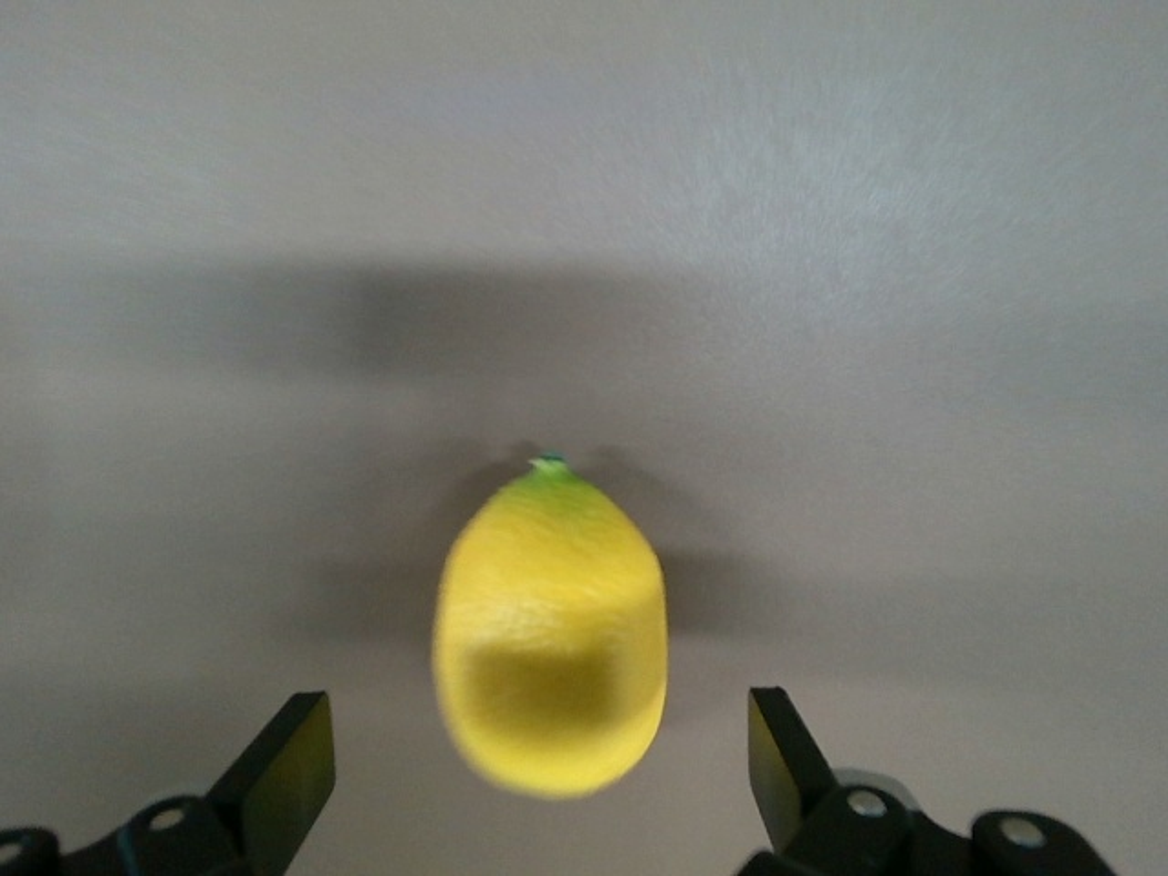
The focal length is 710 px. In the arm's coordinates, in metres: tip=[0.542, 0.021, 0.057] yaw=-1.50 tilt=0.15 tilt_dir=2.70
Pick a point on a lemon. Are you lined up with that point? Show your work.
Lemon: pixel (550, 625)
Where the gripper would land: (544, 685)
Offset right in the image ≈ 0.001 m
Offset up in the image ≈ 0.015 m
Image right, in the arm's axes = (cos(yaw), sin(yaw)) = (cos(-1.50), sin(-1.50)) = (0.071, -0.997)
Image up, in the arm's axes = (-sin(yaw), cos(yaw)) = (0.997, 0.071)
Move = offset right × image right + offset up × image up = 0.001 × (0.071, -0.997) + 0.015 × (0.997, 0.071) = (0.015, 0.000) m
New position = tip + move = (0.542, 0.021) + (0.015, 0.000) = (0.557, 0.021) m
Length of the move = √(0.015² + 0.000²) = 0.015 m
Lined up (within 0.02 m)? 0.015 < 0.02, so yes
